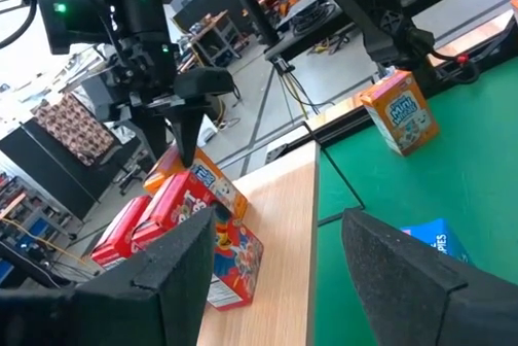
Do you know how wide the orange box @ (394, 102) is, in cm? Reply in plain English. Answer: 7.9 cm, roughly.
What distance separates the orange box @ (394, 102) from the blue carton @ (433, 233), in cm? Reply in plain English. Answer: 28.6 cm or so.
